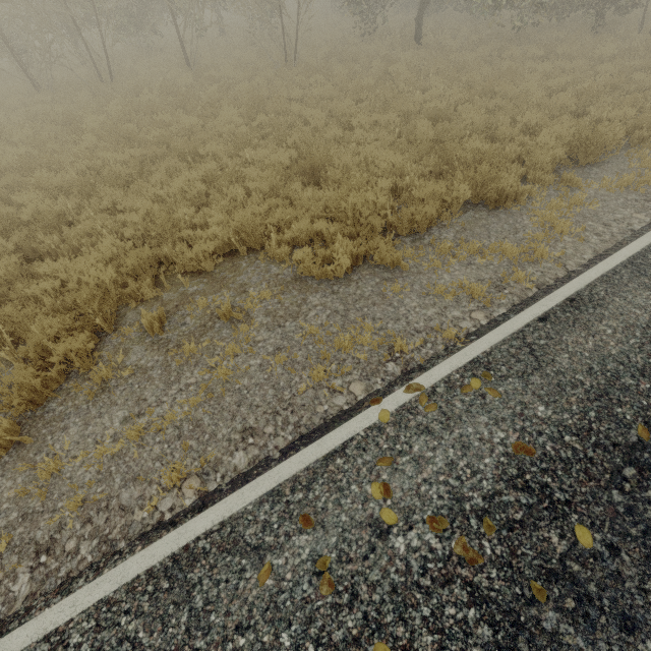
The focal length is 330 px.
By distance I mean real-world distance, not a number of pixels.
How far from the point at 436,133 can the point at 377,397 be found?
731cm

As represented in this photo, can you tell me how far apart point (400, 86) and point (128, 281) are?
11.0 m

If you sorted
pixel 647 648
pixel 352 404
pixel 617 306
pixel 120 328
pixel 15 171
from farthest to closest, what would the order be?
pixel 15 171, pixel 120 328, pixel 617 306, pixel 352 404, pixel 647 648

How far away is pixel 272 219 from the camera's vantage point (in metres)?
5.90

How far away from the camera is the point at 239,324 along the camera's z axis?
4.65 m

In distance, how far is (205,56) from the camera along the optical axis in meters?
16.7

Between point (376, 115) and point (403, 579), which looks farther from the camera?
point (376, 115)

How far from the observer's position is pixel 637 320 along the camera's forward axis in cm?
392

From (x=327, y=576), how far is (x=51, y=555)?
8.18 ft

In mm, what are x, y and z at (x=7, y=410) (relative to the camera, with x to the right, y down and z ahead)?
(-3866, 1033, 3959)

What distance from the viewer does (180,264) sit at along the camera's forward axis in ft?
18.9

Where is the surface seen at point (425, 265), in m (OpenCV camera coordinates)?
(1.60, -0.95, 5.21)

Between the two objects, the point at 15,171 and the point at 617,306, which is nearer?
the point at 617,306

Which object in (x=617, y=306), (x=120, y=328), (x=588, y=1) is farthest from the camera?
(x=588, y=1)

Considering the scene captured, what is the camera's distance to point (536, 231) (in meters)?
5.60

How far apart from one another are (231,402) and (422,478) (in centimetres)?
223

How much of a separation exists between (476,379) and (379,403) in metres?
1.10

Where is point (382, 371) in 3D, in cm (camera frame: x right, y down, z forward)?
(69, 56, 392)

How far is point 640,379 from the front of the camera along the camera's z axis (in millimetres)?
3393

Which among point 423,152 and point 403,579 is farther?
point 423,152

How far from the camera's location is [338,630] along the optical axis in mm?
2303

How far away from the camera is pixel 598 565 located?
2410 mm

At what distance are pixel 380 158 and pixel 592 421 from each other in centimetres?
623
